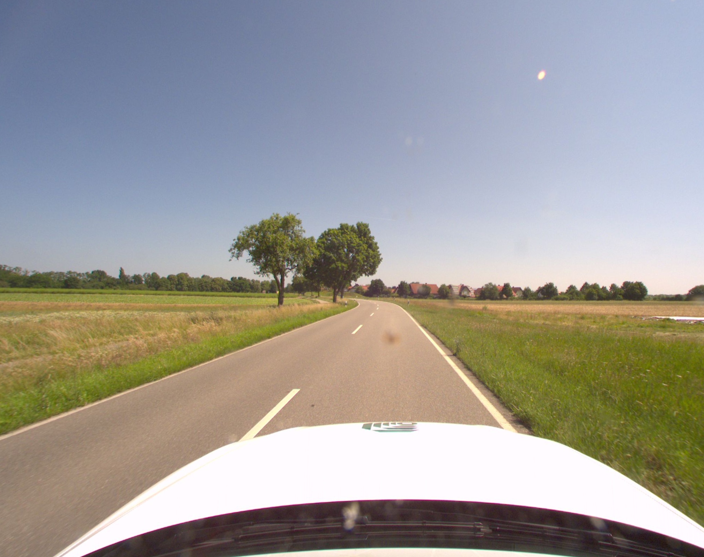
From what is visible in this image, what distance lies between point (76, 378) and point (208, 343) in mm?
3958

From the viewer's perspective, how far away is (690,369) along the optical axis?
5.81m

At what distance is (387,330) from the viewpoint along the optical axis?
1466cm

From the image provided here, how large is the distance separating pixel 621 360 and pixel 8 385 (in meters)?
11.3

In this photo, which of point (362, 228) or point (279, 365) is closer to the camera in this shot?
point (279, 365)

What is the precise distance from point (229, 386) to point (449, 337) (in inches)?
263

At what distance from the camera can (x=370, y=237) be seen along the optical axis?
161ft

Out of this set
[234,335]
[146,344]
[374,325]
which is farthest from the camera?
[374,325]

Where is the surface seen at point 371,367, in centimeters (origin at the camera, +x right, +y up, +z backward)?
(43, -186, -706)

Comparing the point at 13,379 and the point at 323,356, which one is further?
the point at 323,356

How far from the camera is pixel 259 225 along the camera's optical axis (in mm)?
25555

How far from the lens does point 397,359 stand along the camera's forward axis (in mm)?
7830

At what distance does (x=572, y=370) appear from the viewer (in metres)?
5.87

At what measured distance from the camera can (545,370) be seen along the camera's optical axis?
5955mm

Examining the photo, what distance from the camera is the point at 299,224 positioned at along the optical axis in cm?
2765

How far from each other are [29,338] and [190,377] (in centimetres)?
1190

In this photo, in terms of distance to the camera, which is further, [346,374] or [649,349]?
[649,349]

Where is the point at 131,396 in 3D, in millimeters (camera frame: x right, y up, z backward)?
(-3525, -1884, -5766)

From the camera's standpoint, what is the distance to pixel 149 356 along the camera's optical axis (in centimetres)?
891

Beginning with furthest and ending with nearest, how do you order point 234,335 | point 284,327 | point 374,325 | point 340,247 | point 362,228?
point 362,228 → point 340,247 → point 374,325 → point 284,327 → point 234,335

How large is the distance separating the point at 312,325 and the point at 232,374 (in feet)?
38.3

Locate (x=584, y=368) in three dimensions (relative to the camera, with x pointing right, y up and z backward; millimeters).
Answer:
(4156, -1571, -5619)

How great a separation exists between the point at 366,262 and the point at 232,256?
24183 mm
